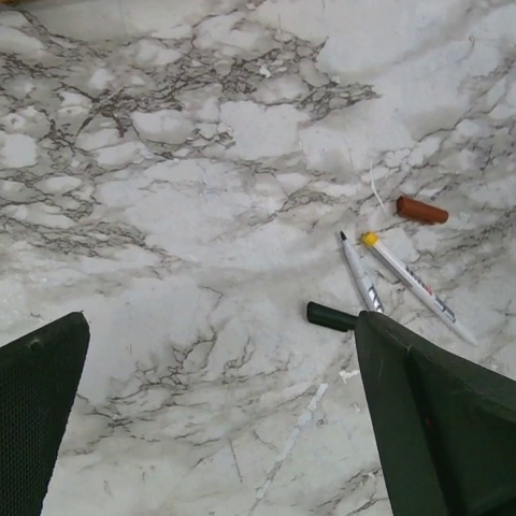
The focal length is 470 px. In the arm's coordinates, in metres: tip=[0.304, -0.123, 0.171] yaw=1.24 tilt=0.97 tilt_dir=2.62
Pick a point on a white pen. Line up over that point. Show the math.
White pen: pixel (405, 274)
Where the gripper would land: (163, 309)
Offset right in the picture: about 0.176 m
Offset up in the picture: about 0.024 m
Picture right, in the arm's axes = (cos(yaw), sin(yaw)) = (cos(1.24), sin(1.24)) = (0.325, 0.946)
Picture up, in the arm's axes = (-sin(yaw), cos(yaw)) = (-0.946, 0.325)
Move = offset right * picture right + offset up * picture up = 0.176 * (0.325, 0.946) + 0.024 * (-0.946, 0.325) = (0.034, 0.174) m
New position = tip + move = (0.304, -0.123) + (0.034, 0.174) = (0.338, 0.051) m
Length of the move = sqrt(0.034^2 + 0.174^2) = 0.177 m
Lined up before moving (within 0.02 m)? 0.177 >= 0.02, so no
